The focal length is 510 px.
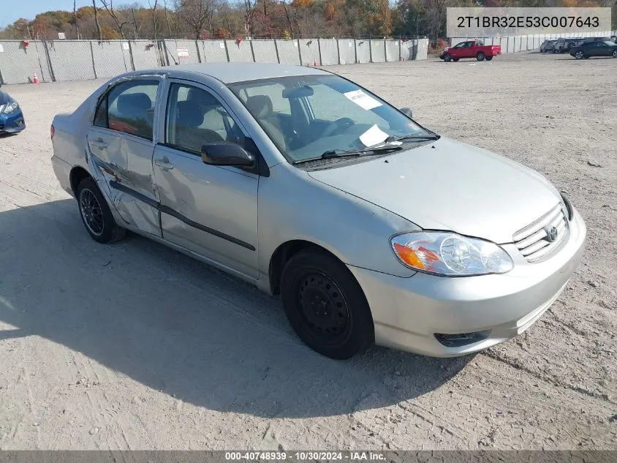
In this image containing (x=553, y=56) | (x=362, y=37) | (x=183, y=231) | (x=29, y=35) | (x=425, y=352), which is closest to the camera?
(x=425, y=352)

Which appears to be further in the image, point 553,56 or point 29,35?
point 29,35

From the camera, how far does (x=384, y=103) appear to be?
4343 millimetres

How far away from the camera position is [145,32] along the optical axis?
65.0 metres

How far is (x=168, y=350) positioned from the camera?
11.0ft

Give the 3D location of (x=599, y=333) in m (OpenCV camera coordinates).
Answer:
(1.86, 0.65, 3.23)

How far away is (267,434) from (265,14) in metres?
68.8

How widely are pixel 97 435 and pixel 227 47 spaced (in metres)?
38.3

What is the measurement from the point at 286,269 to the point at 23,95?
20803 millimetres

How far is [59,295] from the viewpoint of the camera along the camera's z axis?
162 inches

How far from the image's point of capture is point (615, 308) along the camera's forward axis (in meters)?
3.49

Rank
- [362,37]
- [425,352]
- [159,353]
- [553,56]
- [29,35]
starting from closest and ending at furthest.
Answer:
[425,352]
[159,353]
[553,56]
[29,35]
[362,37]

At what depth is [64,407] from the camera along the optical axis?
289 cm

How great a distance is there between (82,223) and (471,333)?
14.8 feet

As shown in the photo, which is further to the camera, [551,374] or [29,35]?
[29,35]

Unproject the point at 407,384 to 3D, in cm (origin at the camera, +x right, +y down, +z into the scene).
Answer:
(58, 89, 294)

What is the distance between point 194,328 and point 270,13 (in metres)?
70.2

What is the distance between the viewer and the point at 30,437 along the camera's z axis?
268cm

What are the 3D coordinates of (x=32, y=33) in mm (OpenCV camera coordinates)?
(-34731, -24928, 63588)

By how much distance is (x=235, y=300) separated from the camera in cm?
392

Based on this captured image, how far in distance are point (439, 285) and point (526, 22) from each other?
8082 centimetres

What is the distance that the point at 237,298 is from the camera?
395 centimetres

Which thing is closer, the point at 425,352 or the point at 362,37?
the point at 425,352
